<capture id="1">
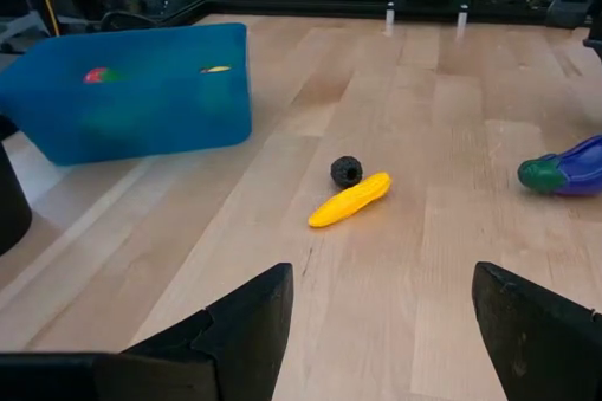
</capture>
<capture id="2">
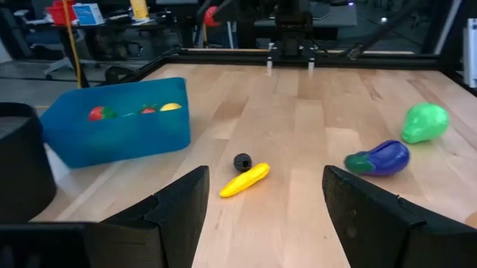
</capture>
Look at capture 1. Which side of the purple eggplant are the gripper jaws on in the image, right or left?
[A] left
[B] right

A

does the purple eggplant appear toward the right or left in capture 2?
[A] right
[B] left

A

